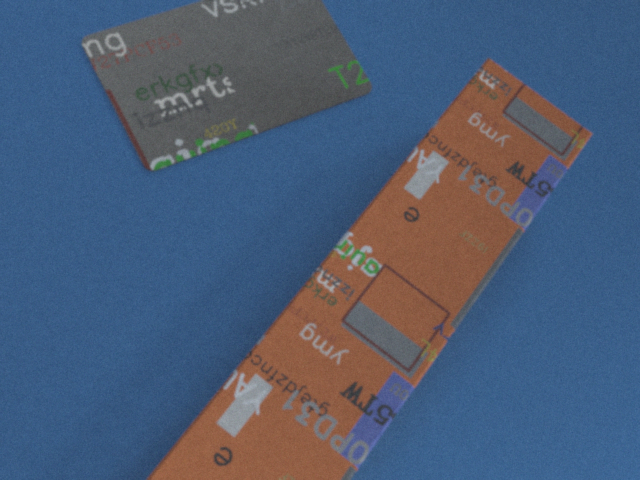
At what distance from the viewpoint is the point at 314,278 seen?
282mm

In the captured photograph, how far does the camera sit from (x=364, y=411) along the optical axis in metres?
0.270

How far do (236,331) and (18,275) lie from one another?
0.218 ft

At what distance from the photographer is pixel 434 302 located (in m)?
0.287

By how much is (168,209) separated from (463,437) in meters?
0.115

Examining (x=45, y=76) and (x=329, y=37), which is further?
(x=329, y=37)

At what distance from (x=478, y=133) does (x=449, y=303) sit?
5.7 cm

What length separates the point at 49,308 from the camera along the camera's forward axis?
0.308m

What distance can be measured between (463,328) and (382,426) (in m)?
0.074

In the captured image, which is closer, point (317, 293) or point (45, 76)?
point (317, 293)

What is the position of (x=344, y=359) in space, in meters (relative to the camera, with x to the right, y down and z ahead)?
(0.006, 0.031, 0.275)

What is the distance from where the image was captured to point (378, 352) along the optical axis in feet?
0.911

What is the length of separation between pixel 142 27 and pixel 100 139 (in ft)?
0.148

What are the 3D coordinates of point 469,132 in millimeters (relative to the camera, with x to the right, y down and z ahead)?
(45, -32, 313)

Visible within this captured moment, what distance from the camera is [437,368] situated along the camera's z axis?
0.327 m

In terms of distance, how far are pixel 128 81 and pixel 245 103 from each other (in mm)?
39

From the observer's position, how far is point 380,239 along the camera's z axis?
291 mm

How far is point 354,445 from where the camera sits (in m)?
0.266

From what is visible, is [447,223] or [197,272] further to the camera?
[197,272]

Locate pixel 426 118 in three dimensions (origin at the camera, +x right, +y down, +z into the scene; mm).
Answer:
(37, -42, 364)

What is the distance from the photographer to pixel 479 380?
329mm

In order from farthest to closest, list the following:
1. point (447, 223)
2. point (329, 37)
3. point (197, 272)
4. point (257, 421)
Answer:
point (329, 37) → point (197, 272) → point (447, 223) → point (257, 421)

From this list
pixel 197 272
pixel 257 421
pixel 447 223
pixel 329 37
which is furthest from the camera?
pixel 329 37
